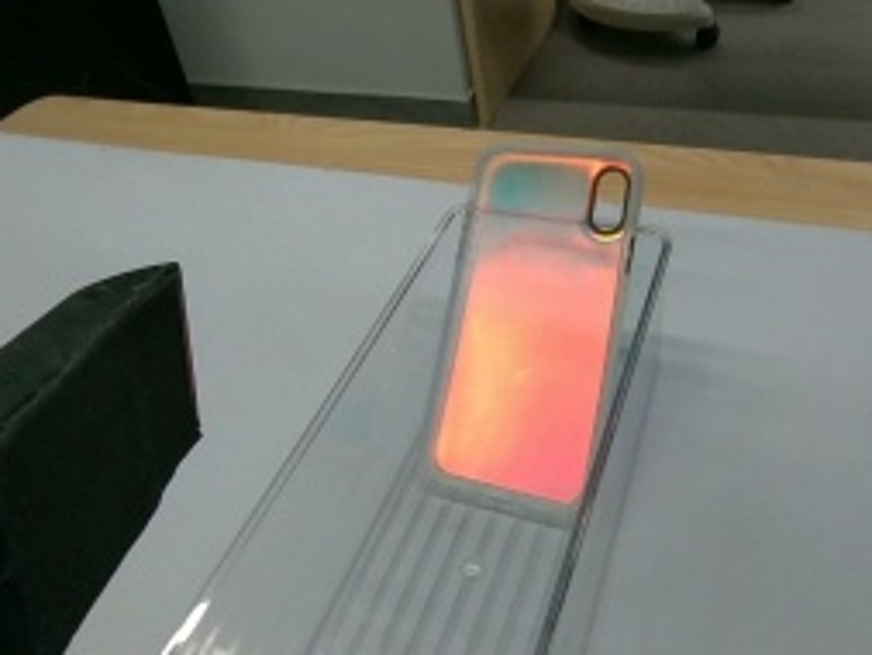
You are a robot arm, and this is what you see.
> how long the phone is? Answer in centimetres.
14.9
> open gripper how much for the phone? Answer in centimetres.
6.8
